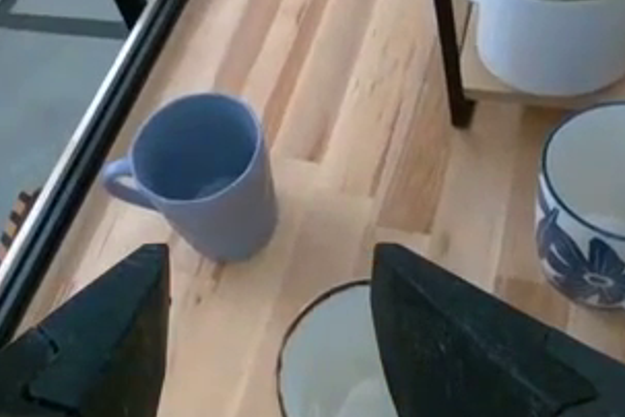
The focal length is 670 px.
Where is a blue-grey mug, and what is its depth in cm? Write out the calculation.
Location: (194, 164)
Endpoints: (143, 126), (278, 215)
Size in the image = √((278 − 143)² + (215 − 126)²) = 162 px
Physical size ≈ 11.2 cm
Depth = focal length × physical size / size in the image = 670 × 11.2 / 162 = 46.3 cm
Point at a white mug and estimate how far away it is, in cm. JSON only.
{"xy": [582, 5], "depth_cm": 36.7}
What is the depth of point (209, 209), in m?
0.42
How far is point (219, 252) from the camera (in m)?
0.47
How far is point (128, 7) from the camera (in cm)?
70.8
